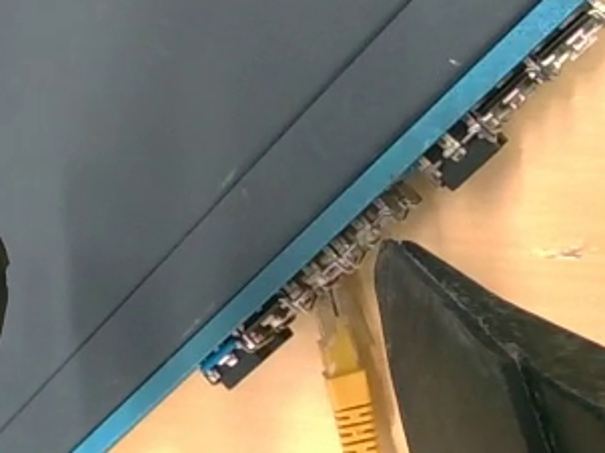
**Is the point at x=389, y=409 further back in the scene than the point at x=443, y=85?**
Yes.

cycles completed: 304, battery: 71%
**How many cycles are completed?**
304 cycles

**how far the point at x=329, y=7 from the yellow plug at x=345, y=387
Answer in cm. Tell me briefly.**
Roughly 8.9 cm in a straight line.

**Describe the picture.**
A grey device with a blue edge and a row of metal connectors sits on a light wooden surface, with a yellow cable connector and a dark gripper finger next to it.

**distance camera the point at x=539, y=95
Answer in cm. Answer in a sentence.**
Its depth is about 17.2 cm.

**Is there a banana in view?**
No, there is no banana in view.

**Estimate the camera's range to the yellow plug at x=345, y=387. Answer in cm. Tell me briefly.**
Approximately 18.5 cm.

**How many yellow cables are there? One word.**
One

